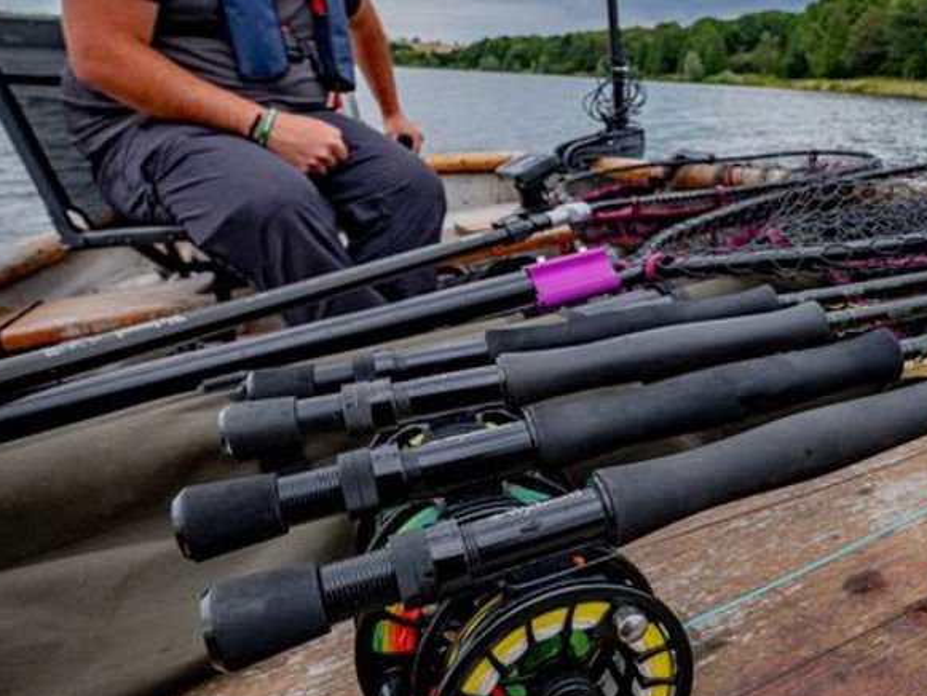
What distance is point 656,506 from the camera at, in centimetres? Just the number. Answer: 49.7
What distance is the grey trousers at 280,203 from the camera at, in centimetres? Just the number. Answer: 119.7
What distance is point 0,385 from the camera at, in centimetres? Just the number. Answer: 75.8
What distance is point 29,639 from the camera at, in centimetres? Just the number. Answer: 63.6
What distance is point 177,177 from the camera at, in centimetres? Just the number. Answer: 127.0
